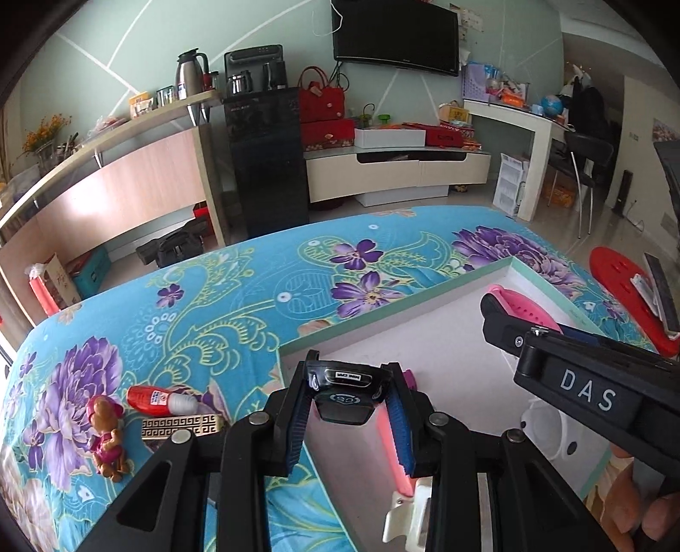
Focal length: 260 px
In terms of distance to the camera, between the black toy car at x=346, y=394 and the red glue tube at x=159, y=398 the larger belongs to the red glue tube.
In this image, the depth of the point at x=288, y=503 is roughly 0.124 metres.
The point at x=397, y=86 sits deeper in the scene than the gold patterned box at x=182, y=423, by 1.232 metres.
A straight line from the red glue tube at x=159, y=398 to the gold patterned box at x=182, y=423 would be 0.033 metres long.
